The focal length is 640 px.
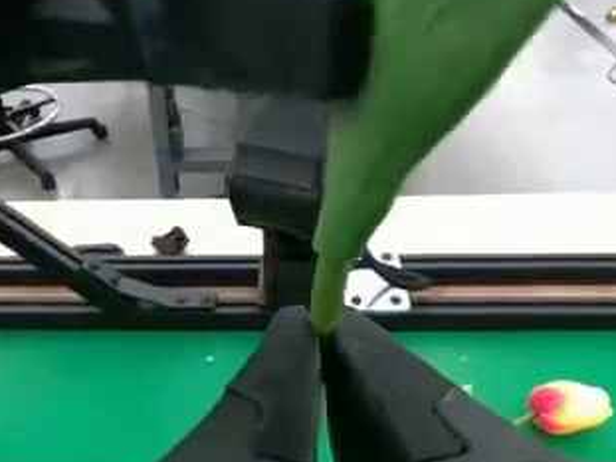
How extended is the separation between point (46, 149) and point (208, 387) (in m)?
2.253

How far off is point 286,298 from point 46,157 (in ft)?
7.152

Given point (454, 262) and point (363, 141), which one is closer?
point (363, 141)

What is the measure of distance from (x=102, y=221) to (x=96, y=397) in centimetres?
22.5

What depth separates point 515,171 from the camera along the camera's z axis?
230.9cm

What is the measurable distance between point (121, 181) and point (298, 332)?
7.478 ft

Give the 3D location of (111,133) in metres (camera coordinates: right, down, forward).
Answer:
(-0.801, -0.396, 2.561)

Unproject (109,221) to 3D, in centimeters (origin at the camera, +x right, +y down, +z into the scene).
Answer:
(-19.9, -1.0, 63.1)

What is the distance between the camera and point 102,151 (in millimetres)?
2440

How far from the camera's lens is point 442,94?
6.0 centimetres

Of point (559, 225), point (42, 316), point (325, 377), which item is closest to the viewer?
point (325, 377)

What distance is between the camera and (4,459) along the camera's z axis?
0.413 m

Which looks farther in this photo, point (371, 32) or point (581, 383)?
point (581, 383)

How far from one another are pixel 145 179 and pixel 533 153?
4.606ft

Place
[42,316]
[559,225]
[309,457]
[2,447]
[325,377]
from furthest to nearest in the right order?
[559,225] → [42,316] → [2,447] → [325,377] → [309,457]

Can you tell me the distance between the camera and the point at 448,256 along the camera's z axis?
0.561m

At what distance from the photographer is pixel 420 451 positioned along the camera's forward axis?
0.062 m

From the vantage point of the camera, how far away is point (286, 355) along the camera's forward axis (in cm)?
8.4

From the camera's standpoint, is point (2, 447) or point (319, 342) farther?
point (2, 447)

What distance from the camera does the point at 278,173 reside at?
16.76 inches

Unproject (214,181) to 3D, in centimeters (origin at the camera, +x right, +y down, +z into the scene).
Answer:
(-30.6, -16.1, 207.8)

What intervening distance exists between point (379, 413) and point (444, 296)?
47.3 centimetres

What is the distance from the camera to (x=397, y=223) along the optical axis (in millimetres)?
632
